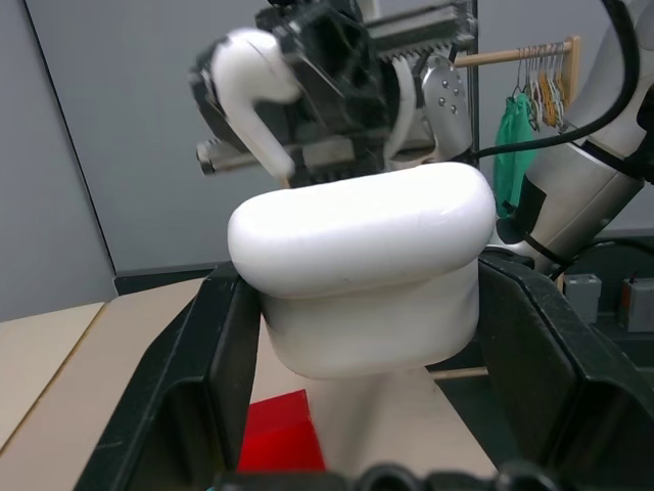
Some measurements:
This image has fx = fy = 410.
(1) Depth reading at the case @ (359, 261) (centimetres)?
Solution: 7.2 cm
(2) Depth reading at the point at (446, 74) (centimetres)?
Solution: 27.9 cm
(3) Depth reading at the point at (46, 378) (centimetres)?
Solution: 46.7 cm
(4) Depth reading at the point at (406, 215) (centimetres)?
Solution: 7.0 cm
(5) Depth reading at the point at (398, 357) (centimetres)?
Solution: 8.7 cm
